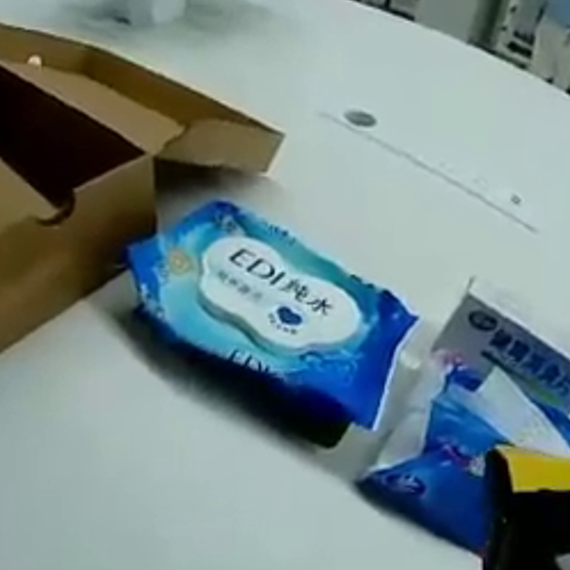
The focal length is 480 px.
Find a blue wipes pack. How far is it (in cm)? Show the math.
Pixel: (230, 285)
Edge pixels: (142, 241), (393, 364)
Apparent span = sqrt((393 - 142)^2 + (364 - 241)^2) = 280 px
True span: about 17.3 cm
Depth = focal length * true span / apparent span = 480 * 17.3 / 280 = 29.7 cm
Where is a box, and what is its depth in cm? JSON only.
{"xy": [491, 335], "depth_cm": 27.3}
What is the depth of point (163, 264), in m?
0.310
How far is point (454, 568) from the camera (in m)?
0.205
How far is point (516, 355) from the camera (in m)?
0.263
